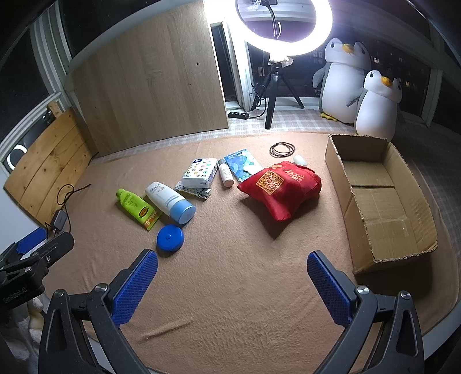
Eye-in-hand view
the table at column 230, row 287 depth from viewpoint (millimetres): 233
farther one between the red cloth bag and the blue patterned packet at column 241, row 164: blue patterned packet
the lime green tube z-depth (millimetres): 346
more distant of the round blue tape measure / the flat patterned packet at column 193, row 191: flat patterned packet
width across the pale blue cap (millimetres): 38
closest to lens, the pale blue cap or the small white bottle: pale blue cap
